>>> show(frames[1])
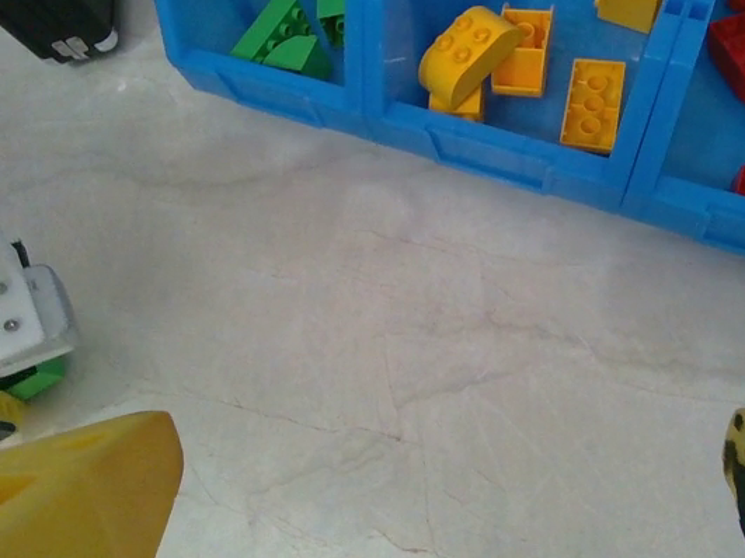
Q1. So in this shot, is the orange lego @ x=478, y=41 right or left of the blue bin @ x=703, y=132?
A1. left

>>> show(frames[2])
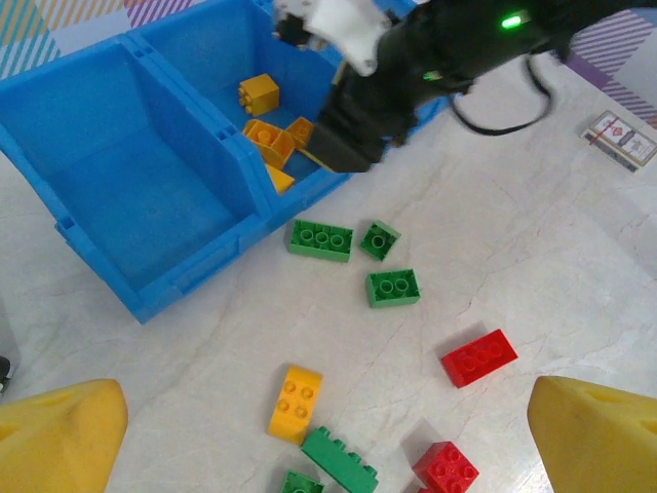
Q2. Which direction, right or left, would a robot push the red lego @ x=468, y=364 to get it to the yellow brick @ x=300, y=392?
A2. left

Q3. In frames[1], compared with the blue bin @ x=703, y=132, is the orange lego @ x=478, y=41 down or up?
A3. up

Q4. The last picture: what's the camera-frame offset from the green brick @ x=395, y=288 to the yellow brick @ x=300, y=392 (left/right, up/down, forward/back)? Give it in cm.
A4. left by 9.3, then down by 8.6, then back by 5.4

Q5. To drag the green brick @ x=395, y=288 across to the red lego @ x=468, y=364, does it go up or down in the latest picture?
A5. down

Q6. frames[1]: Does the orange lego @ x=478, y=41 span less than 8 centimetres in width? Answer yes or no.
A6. yes

